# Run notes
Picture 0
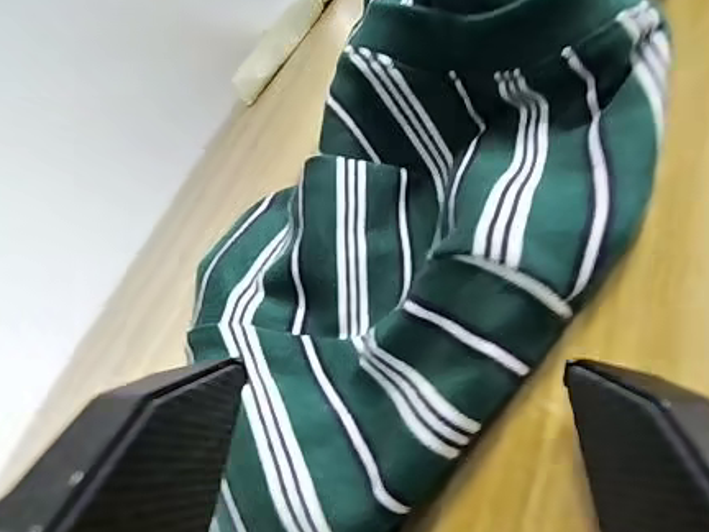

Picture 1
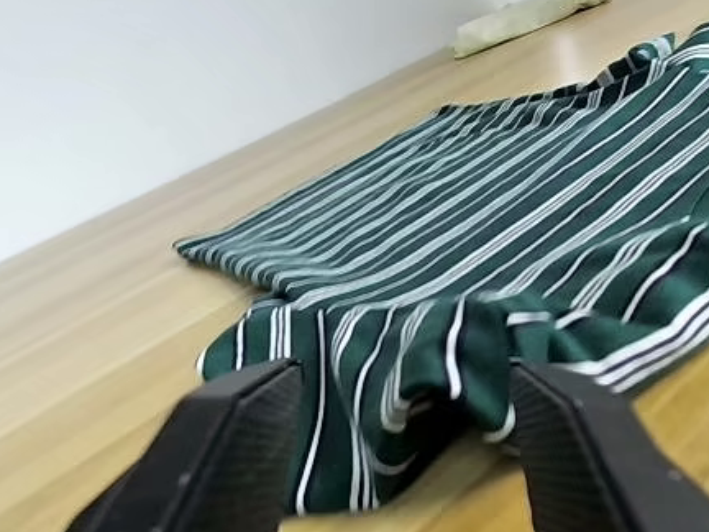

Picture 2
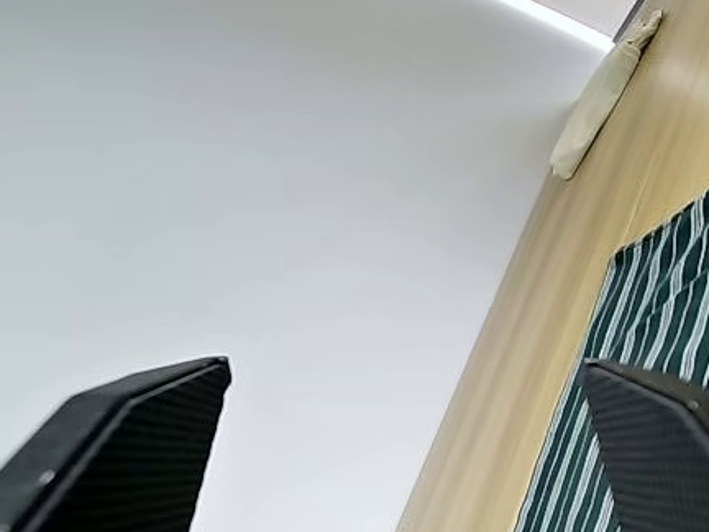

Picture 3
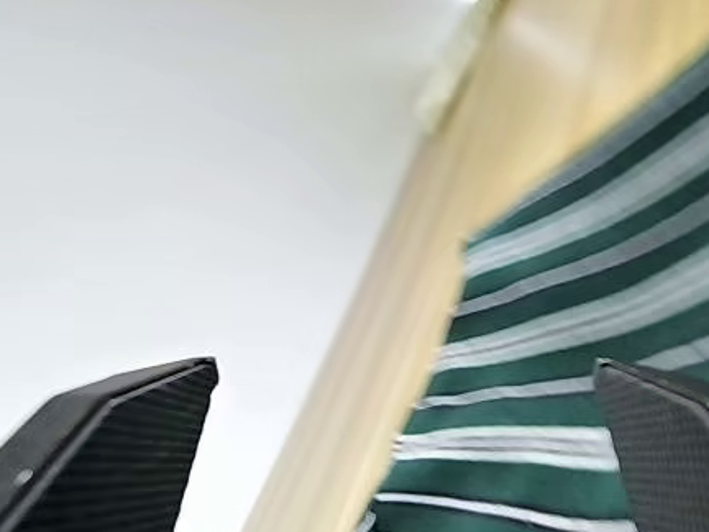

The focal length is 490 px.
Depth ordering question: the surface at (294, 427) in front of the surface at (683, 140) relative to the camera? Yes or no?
no

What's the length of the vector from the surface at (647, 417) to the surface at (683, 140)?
Straight line: 13.9cm.

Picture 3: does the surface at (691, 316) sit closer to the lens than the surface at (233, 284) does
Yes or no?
yes

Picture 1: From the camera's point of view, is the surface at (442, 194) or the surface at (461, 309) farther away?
The surface at (442, 194), it's more distant.

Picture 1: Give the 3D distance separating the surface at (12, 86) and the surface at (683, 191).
About 66.5cm apart.

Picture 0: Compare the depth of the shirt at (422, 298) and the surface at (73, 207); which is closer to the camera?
The shirt at (422, 298).

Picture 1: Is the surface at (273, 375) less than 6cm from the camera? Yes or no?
no

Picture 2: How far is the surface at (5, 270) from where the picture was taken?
Roughly 68.4cm from the viewpoint.

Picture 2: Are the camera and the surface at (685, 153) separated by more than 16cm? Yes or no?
yes

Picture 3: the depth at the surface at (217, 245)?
Approximately 63.3cm.

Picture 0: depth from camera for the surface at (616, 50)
Roughly 13.3cm from the viewpoint.

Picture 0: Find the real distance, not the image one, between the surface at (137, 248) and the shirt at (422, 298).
Somewhere around 70.5cm.

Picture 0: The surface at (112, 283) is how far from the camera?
Depth: 71.9cm.

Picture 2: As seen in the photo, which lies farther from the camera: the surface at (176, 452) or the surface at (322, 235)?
The surface at (322, 235), it's more distant.

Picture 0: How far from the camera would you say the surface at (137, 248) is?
I'd estimate 74.7cm.

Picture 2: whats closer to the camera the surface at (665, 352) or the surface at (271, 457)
I'd say the surface at (665, 352).

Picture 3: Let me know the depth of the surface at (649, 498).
Approximately 7.3cm.

